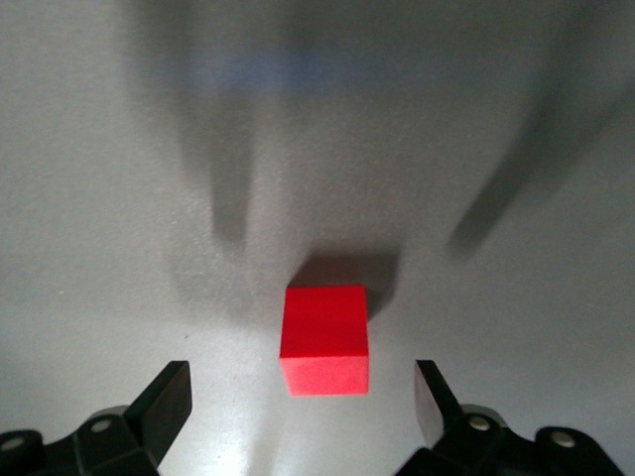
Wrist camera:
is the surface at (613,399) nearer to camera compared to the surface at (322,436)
yep
